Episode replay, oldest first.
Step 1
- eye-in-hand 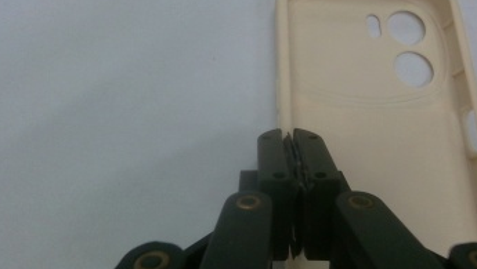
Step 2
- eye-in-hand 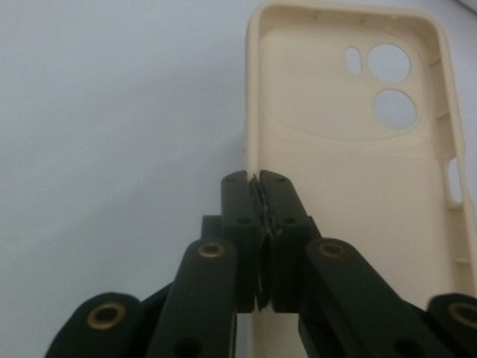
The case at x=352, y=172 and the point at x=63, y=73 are 16.7 cm apart.
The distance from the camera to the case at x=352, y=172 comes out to 10.8 cm.
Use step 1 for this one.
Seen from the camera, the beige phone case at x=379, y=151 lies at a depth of 10.3 cm.
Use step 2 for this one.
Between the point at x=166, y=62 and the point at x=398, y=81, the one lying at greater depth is the point at x=166, y=62.
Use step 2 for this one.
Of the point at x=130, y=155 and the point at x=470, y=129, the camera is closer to the point at x=130, y=155.
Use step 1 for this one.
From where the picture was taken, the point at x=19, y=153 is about 11.2 cm away.
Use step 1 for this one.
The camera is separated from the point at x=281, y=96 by 10.4 cm.
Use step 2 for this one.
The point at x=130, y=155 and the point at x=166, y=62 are 6.8 cm apart.
